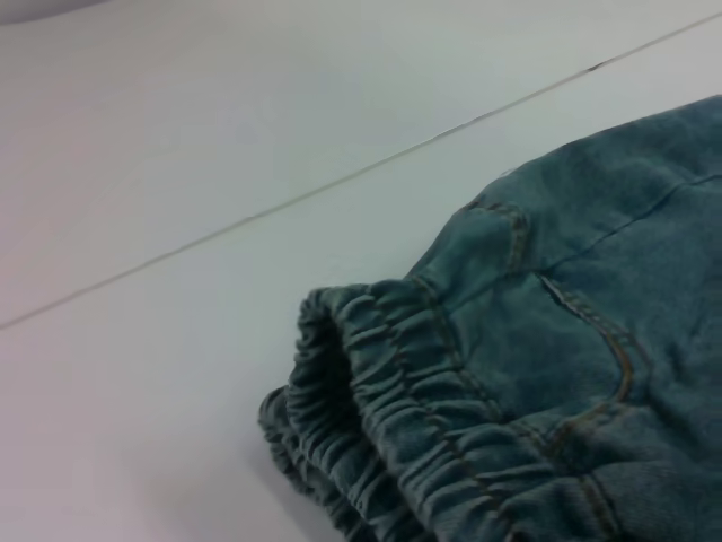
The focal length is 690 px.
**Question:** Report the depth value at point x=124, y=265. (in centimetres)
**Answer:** Somewhere near 36.6 centimetres.

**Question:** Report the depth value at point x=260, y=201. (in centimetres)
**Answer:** Somewhere near 40.6 centimetres.

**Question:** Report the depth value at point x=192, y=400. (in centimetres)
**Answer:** Somewhere near 28.7 centimetres.

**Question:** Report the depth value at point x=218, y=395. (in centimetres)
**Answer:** Somewhere near 28.8 centimetres.

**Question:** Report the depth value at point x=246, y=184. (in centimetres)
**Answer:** Somewhere near 42.3 centimetres.

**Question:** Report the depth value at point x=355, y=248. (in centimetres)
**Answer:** Somewhere near 36.1 centimetres.

